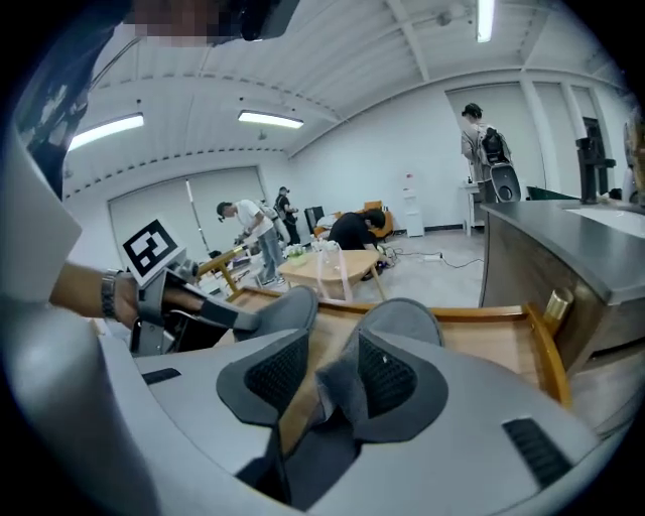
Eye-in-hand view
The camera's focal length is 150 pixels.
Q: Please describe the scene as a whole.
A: A fisheye camera looks past the two dark-padded jaws of a gripper into a room with white walls and a white ceiling fitted with long lights. Several people are in the background, including one wearing a backpack and one bending over near a light wooden table. A counter with a dark top stands on the right, and on the left a hand with a wristwatch is beside a device carrying a black and white square marker.
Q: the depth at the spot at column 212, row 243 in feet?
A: 9 ft
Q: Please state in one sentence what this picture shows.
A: The picture shows a wide-angle view past a gripper into a bright white room where several people are standing or bending among wooden furniture and equipment.
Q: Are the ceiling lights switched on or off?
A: The ceiling lights are switched on.
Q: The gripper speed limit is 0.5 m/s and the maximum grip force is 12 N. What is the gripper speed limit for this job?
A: 0.5 m/s
